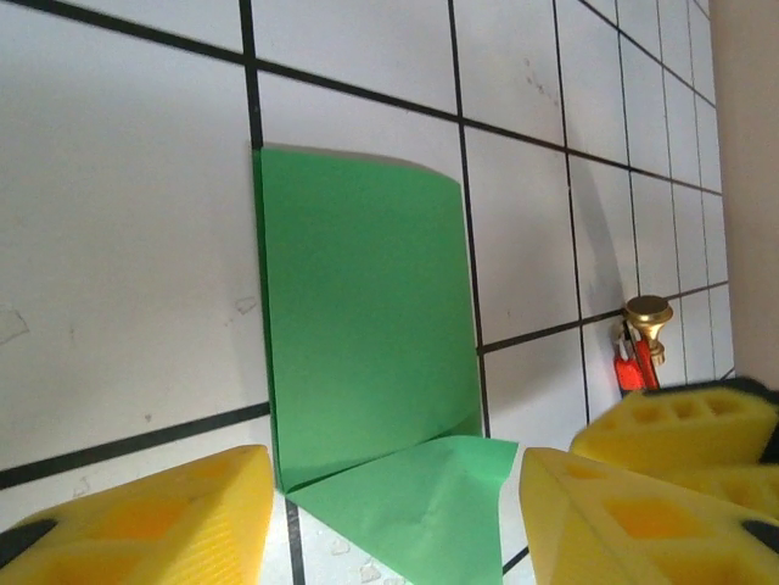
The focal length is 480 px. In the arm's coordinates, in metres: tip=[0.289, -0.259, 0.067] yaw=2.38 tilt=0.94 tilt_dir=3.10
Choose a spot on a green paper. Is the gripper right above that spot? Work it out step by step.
Green paper: pixel (371, 346)
Spot straight below the gripper: (248, 433)
Gap right in the image: about 0.045 m
Gap up in the image: about 0.024 m
Image right, in the arm's axes = (cos(yaw), sin(yaw)) = (cos(2.38), sin(2.38)) = (-0.724, 0.690)
Image up, in the arm's axes = (-sin(yaw), cos(yaw)) = (-0.690, -0.724)
Move = gap right * image right + gap up * image up = 0.045 * (-0.724, 0.690) + 0.024 * (-0.690, -0.724) = (-0.049, 0.014) m
Goal = tip + move = (0.289, -0.259) + (-0.049, 0.014) = (0.240, -0.245) m
Distance to move = sqrt((-0.049)^2 + 0.014^2) = 0.051 m
Lined up (within 0.02 m)? 0.051 >= 0.02, so no
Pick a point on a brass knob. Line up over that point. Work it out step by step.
Brass knob: pixel (648, 311)
Spot straight below the gripper: (248, 433)
Gap right in the image: about 0.266 m
Gap up in the image: about 0.045 m
Image right, in the arm's axes = (cos(yaw), sin(yaw)) = (cos(2.38), sin(2.38)) = (-0.724, 0.690)
Image up, in the arm's axes = (-sin(yaw), cos(yaw)) = (-0.690, -0.724)
Move = gap right * image right + gap up * image up = 0.266 * (-0.724, 0.690) + 0.045 * (-0.690, -0.724) = (-0.224, 0.151) m
Goal = tip + move = (0.289, -0.259) + (-0.224, 0.151) = (0.065, -0.108) m
Distance to move = sqrt((-0.224)^2 + 0.151^2) = 0.270 m
Lined up before the move (within 0.02 m)? 0.270 >= 0.02, so no
